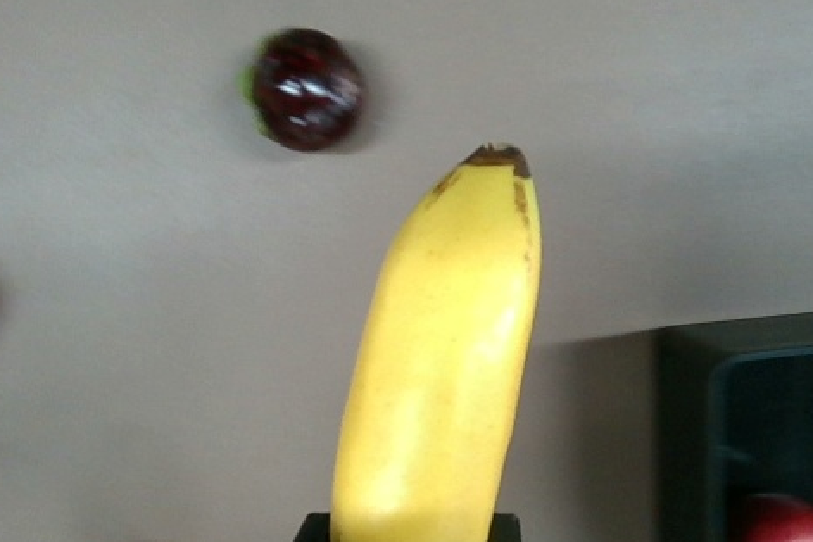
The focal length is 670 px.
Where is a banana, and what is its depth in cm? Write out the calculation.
Pixel: (428, 425)
Edges: (342, 425), (506, 448)
Size in pixels = √((506 − 342)² + (448 − 425)²) = 166 px
True size ≈ 3.4 cm
Depth = focal length × true size ÷ size in pixels = 670 × 3.4 ÷ 166 = 13.7 cm
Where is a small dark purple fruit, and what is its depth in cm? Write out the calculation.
Pixel: (304, 88)
Edges: (254, 63), (357, 117)
Size in pixels = √((357 − 254)² + (117 − 63)²) = 116 px
True size ≈ 5.7 cm
Depth = focal length × true size ÷ size in pixels = 670 × 5.7 ÷ 116 = 32.9 cm
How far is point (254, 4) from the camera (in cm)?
36.5
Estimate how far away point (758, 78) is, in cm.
39.2
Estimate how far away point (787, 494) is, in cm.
44.8
